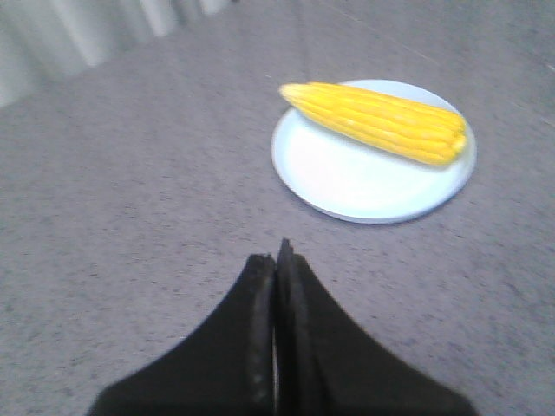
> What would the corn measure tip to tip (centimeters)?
18.5 cm.
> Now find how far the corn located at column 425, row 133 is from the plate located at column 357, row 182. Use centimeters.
7.2 cm.
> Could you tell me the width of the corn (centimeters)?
4.8 cm.
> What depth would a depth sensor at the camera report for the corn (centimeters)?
36.6 cm.
